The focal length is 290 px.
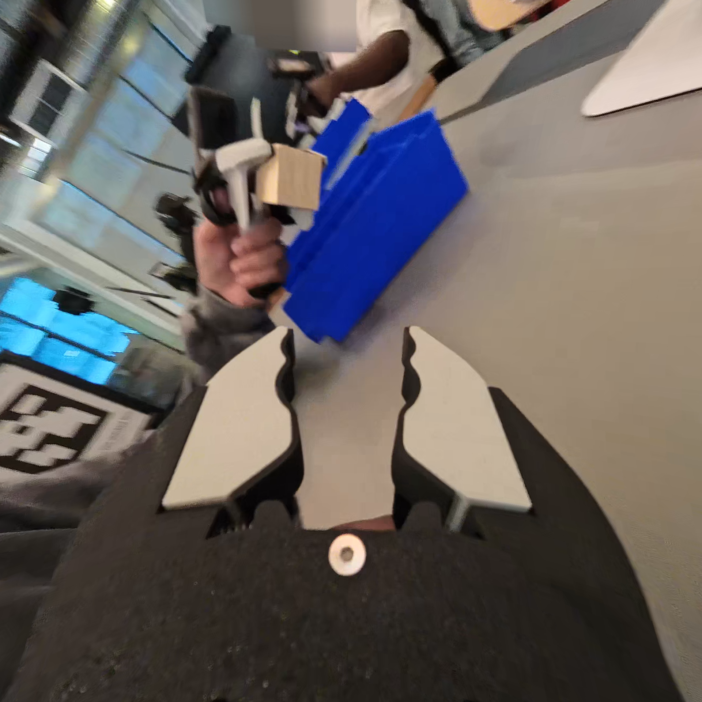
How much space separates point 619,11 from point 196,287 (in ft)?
8.11

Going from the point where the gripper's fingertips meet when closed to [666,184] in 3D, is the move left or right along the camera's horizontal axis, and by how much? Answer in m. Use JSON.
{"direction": "right", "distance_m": 0.217}

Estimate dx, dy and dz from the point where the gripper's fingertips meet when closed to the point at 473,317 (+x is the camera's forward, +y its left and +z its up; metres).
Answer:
(0.124, -0.112, 0.021)

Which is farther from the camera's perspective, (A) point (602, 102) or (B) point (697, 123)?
(A) point (602, 102)

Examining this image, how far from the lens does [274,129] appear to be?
3.28 meters

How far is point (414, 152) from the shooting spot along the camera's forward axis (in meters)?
0.33

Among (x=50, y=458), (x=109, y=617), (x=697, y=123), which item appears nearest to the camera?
(x=109, y=617)

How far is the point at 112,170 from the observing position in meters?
3.98

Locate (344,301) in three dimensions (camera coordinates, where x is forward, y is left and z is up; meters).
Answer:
(0.392, 0.009, 0.066)

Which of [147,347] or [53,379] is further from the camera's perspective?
[147,347]

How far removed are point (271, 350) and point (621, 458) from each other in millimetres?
180

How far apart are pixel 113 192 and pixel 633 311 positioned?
565.1 cm

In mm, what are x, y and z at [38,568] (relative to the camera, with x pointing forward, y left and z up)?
(290, 308, -214)

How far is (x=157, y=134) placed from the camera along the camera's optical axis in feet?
13.07

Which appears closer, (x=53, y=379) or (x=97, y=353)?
(x=53, y=379)

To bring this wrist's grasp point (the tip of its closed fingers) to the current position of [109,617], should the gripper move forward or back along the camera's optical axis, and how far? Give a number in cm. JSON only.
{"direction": "back", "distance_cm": 9.9}

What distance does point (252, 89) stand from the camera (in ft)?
10.08

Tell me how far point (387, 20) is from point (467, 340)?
108.7 cm

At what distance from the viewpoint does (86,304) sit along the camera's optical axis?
3.11m

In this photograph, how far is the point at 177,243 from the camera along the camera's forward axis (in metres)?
4.57

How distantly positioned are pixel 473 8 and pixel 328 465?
46.0cm

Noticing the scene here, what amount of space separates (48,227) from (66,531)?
219.15 inches

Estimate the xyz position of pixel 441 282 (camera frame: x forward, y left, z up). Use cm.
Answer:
(32.7, -10.1, 7.6)

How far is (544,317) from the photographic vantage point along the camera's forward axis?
218 mm

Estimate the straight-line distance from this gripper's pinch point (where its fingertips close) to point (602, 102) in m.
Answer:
0.36

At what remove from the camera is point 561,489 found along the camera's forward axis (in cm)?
6.4

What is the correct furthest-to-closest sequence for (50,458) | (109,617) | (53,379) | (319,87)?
(319,87)
(53,379)
(50,458)
(109,617)
